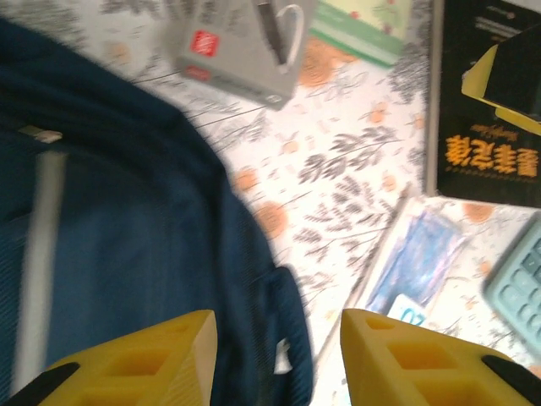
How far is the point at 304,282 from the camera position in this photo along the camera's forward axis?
276 millimetres

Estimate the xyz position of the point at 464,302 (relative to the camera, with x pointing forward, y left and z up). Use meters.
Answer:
(0.323, -0.189, -0.098)

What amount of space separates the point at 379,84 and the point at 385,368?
0.291 meters

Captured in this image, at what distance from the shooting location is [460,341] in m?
0.070

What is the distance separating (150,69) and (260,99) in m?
0.086

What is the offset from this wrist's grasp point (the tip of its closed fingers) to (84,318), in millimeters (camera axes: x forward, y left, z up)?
(87, 106, -29)

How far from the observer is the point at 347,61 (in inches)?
11.60

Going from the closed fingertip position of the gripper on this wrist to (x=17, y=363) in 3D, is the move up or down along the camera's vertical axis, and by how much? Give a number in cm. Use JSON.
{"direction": "down", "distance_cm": 4.8}

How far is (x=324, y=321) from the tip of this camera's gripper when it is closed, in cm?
20.1

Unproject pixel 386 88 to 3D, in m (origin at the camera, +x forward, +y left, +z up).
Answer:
(0.306, -0.106, 0.107)

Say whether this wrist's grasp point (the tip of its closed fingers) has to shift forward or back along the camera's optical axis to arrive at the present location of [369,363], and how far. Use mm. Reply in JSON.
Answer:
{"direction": "back", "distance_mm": 26}

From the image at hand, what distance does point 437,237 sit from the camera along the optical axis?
31.3 cm

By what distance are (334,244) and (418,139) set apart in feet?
0.435

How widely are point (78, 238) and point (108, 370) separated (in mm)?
140

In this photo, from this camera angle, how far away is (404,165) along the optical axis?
12.14 inches

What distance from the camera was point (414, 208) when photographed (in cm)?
30.8

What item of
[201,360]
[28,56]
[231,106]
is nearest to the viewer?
[201,360]

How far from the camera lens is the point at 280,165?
0.273m

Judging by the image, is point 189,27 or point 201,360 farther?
point 189,27

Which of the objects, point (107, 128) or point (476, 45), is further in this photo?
point (476, 45)

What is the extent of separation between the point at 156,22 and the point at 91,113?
9.9 centimetres

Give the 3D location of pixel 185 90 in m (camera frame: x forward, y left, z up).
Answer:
(0.253, 0.068, 0.087)

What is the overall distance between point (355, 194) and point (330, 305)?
99 mm

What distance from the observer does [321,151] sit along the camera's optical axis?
0.284 metres

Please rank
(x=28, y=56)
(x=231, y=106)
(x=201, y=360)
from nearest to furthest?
1. (x=201, y=360)
2. (x=28, y=56)
3. (x=231, y=106)

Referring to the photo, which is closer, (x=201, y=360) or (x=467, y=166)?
(x=201, y=360)

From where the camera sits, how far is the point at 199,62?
0.733ft
